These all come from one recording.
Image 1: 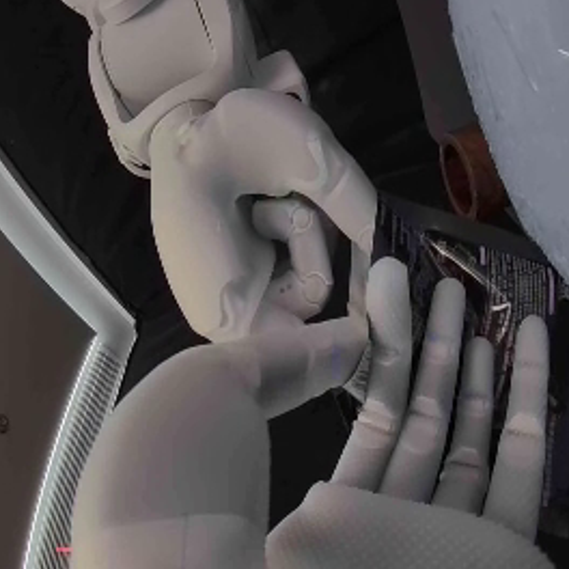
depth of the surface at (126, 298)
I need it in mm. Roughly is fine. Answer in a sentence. The distance between the lens and the surface at (126, 298) is 1587 millimetres.
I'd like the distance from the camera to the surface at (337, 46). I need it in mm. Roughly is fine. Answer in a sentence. As far as I can tell, the surface at (337, 46) is 901 millimetres from the camera.
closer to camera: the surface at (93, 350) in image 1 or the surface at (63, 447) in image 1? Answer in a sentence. Between the surface at (63, 447) in image 1 and the surface at (93, 350) in image 1, the nearer to the camera turns out to be the surface at (63, 447) in image 1.
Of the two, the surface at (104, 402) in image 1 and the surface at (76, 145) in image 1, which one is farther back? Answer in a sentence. In terms of distance to the camera, between the surface at (104, 402) in image 1 and the surface at (76, 145) in image 1 the larger belongs to the surface at (104, 402) in image 1.
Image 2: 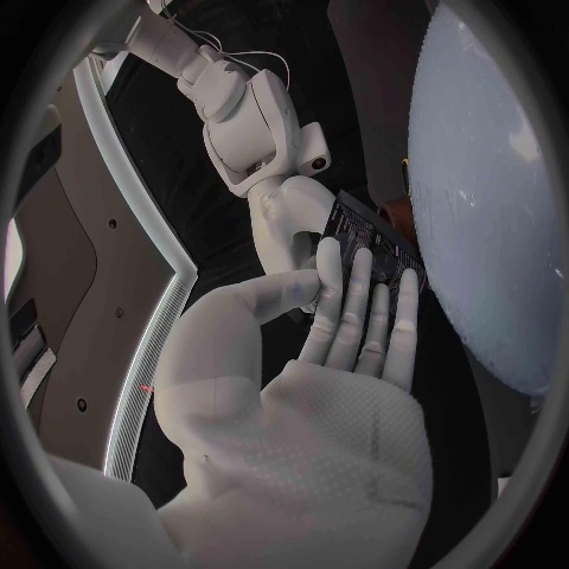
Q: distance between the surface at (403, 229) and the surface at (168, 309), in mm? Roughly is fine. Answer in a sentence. Going straight from the surface at (403, 229) to the surface at (168, 309) covers 1606 millimetres.
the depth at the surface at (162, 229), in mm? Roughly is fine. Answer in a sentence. Relative to the camera, the surface at (162, 229) sits at a depth of 1215 millimetres.
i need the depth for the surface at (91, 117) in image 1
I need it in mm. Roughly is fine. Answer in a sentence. The surface at (91, 117) in image 1 sits 1027 millimetres from the camera.
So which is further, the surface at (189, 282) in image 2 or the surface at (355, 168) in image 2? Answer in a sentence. Of the pair the surface at (189, 282) in image 2 and the surface at (355, 168) in image 2, the one farther out is the surface at (189, 282) in image 2.
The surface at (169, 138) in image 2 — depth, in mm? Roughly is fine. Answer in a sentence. From where the picture was taken, the surface at (169, 138) in image 2 is about 820 millimetres away.
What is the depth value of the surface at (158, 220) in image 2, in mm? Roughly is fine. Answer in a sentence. The surface at (158, 220) in image 2 lies at roughly 1166 millimetres from the camera.
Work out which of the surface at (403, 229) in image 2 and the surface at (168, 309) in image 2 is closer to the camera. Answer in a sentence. Of the surface at (403, 229) in image 2 and the surface at (168, 309) in image 2, the lower depth value goes to the surface at (403, 229) in image 2.
